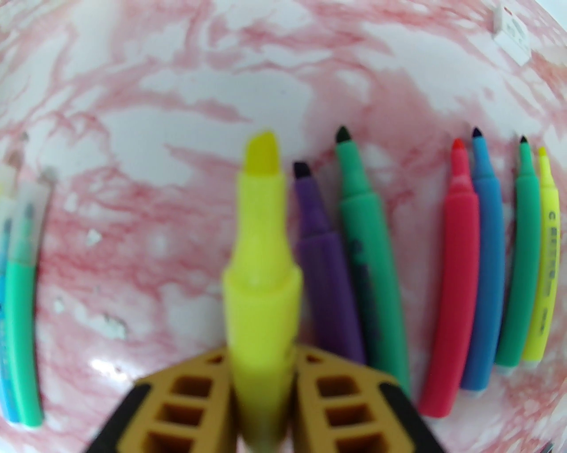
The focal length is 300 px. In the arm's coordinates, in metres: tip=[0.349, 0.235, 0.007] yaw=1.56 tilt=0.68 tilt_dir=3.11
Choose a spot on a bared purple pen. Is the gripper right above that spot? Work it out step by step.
Bared purple pen: at (320, 247)
Spot straight below the gripper: (271, 360)
Error right in the image ≈ 0.015 m
Error up in the image ≈ 0.038 m
Image right, in the arm's axes = (cos(yaw), sin(yaw)) = (cos(1.56), sin(1.56)) = (0.011, 1.000)
Image up, in the arm's axes = (-sin(yaw), cos(yaw)) = (-1.000, 0.011)
Move = error right * image right + error up * image up = 0.015 * (0.011, 1.000) + 0.038 * (-1.000, 0.011) = (-0.038, 0.015) m
Goal = tip + move = (0.349, 0.235) + (-0.038, 0.015) = (0.311, 0.250) m
Length of the move = sqrt((-0.038)^2 + 0.015^2) = 0.041 m
Lined up (within 0.02 m)? 0.041 >= 0.02, so no
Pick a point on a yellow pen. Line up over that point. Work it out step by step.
Yellow pen: at (262, 280)
Spot straight below the gripper: (271, 360)
Error right in the image ≈ -0.003 m
Error up in the image ≈ 0.029 m
Image right, in the arm's axes = (cos(yaw), sin(yaw)) = (cos(1.56), sin(1.56)) = (0.011, 1.000)
Image up, in the arm's axes = (-sin(yaw), cos(yaw)) = (-1.000, 0.011)
Move = error right * image right + error up * image up = -0.003 * (0.011, 1.000) + 0.029 * (-1.000, 0.011) = (-0.029, -0.003) m
Goal = tip + move = (0.349, 0.235) + (-0.029, -0.003) = (0.320, 0.232) m
Length of the move = sqrt((-0.029)^2 + (-0.003)^2) = 0.029 m
Already lined up (within 0.02 m)? 0.029 >= 0.02, so no
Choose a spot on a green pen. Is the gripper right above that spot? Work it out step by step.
Green pen: at (373, 266)
Spot straight below the gripper: (271, 360)
Error right in the image ≈ 0.033 m
Error up in the image ≈ 0.031 m
Image right, in the arm's axes = (cos(yaw), sin(yaw)) = (cos(1.56), sin(1.56)) = (0.011, 1.000)
Image up, in the arm's axes = (-sin(yaw), cos(yaw)) = (-1.000, 0.011)
Move = error right * image right + error up * image up = 0.033 * (0.011, 1.000) + 0.031 * (-1.000, 0.011) = (-0.031, 0.033) m
Goal = tip + move = (0.349, 0.235) + (-0.031, 0.033) = (0.318, 0.268) m
Length of the move = sqrt((-0.031)^2 + 0.033^2) = 0.045 m
Lined up (within 0.02 m)? 0.045 >= 0.02, so no
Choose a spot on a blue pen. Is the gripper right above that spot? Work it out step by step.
Blue pen: at (475, 378)
Spot straight below the gripper: (271, 360)
Error right in the image ≈ 0.085 m
Error up in the image ≈ -0.022 m
Image right, in the arm's axes = (cos(yaw), sin(yaw)) = (cos(1.56), sin(1.56)) = (0.011, 1.000)
Image up, in the arm's axes = (-sin(yaw), cos(yaw)) = (-1.000, 0.011)
Move = error right * image right + error up * image up = 0.085 * (0.011, 1.000) + (-0.022) * (-1.000, 0.011) = (0.023, 0.085) m
Goal = tip + move = (0.349, 0.235) + (0.023, 0.085) = (0.372, 0.320) m
Length of the move = sqrt(0.023^2 + 0.085^2) = 0.088 m
Lined up (within 0.02 m)? 0.088 >= 0.02, so no
